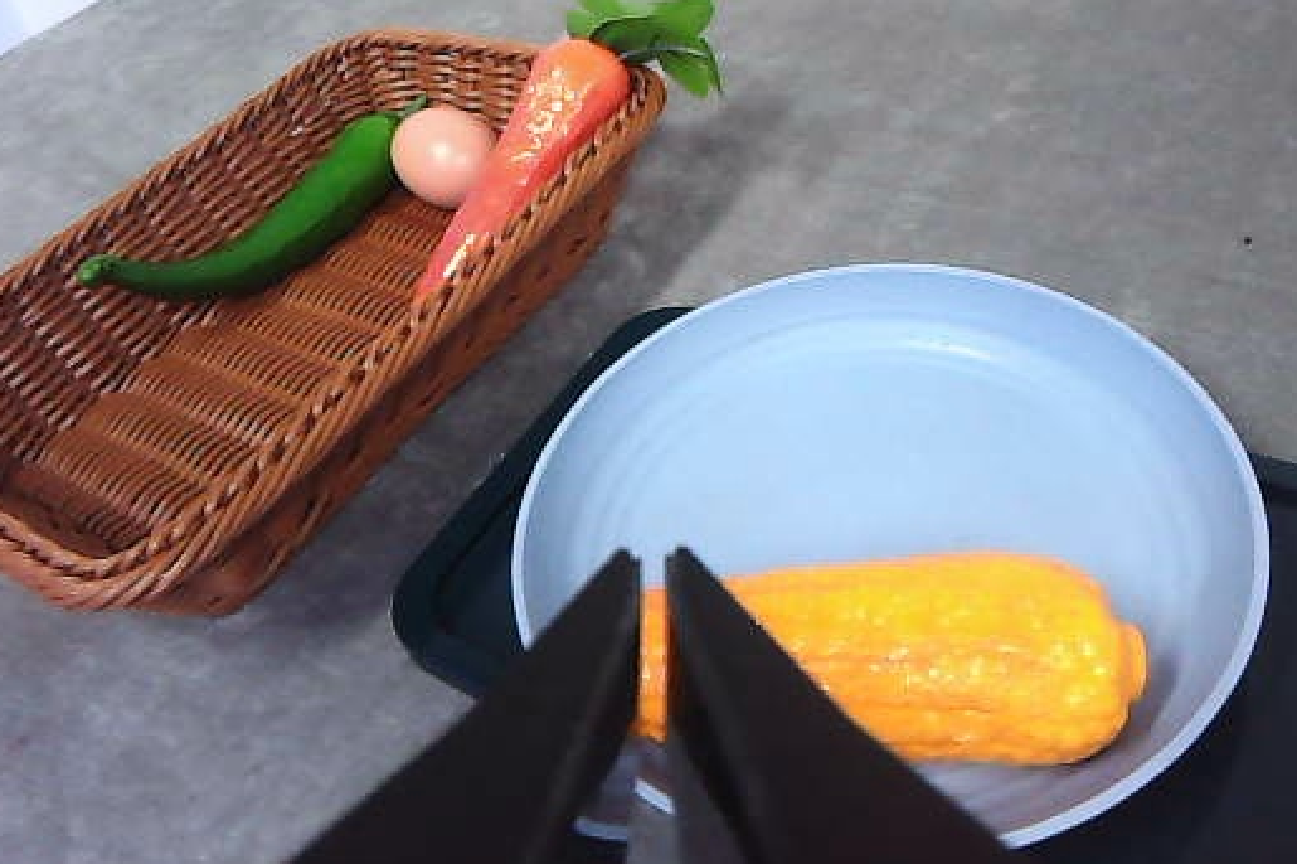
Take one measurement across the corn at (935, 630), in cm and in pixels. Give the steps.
True size ≈ 4.5 cm
Opposite edges: (935, 555), (935, 759)
Size in pixels = 759 − 555 = 204 px
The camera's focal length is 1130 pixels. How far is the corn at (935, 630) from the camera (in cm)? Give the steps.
Distance from the camera = focal length × true size / size in pixels = 1130 × 4.5 / 204 = 24.9 cm
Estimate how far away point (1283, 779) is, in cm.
26.1
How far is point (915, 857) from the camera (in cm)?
6.7
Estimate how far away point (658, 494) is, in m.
0.354
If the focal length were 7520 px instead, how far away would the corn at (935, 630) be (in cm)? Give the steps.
Distance from the camera = focal length × true size / size in pixels = 7520 × 4.5 / 204 = 165.9 cm
